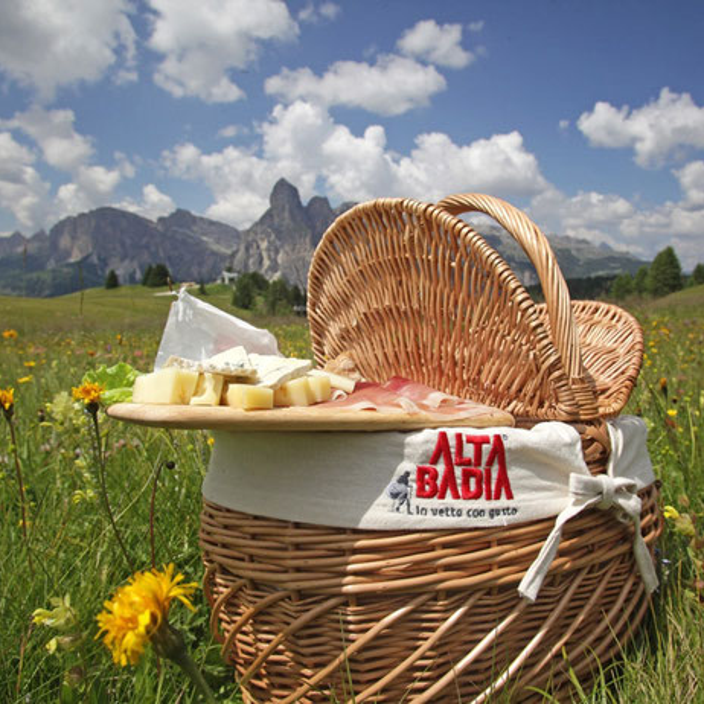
- how long is the wedge of cheese at <165, 386> actually, not in the image
I need it in centimeters. Just the number.
= 5.1
- I'd like to know the width of the white fabric bow at <604, 502>. I need it in centimeters. Just the number.
= 13.1
- Of the basket handle at <547, 287> and the wedge of cheese at <165, 386>, which sits deeper in the scene?
= basket handle
